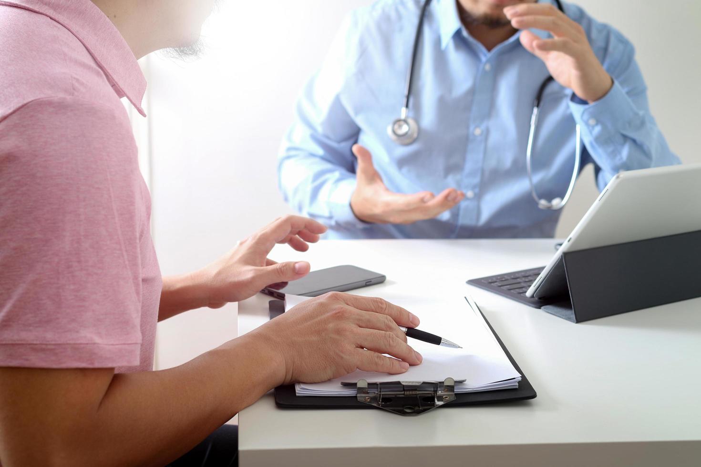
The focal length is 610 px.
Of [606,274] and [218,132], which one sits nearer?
[606,274]

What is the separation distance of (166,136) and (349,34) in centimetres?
81

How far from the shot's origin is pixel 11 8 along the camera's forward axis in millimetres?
596

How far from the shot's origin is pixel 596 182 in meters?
1.78

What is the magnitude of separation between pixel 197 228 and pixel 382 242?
44.6 inches

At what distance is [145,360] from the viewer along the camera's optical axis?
765mm

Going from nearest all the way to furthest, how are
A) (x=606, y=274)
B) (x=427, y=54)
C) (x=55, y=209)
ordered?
(x=55, y=209) < (x=606, y=274) < (x=427, y=54)

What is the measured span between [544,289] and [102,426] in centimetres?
65

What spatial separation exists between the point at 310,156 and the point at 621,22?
1.21 meters

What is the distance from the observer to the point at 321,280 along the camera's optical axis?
1.03 meters

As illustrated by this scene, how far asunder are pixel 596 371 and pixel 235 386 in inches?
16.4

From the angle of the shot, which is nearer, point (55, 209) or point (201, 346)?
point (55, 209)

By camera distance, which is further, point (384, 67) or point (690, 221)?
point (384, 67)

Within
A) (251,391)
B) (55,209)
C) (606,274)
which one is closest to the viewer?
(55,209)

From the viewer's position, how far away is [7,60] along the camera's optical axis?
1.81 ft

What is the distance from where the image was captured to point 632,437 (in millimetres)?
569

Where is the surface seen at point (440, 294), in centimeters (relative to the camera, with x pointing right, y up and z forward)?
(15, -10, 99)

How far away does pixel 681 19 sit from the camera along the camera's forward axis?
2113mm

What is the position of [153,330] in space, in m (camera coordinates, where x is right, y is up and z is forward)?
(-0.25, -0.12, 0.79)

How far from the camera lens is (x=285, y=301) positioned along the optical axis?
2.96 feet

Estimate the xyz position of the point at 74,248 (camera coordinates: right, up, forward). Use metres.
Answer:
(-0.23, -0.01, 0.52)

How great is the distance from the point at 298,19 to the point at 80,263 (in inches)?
70.3

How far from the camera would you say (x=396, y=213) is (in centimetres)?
139
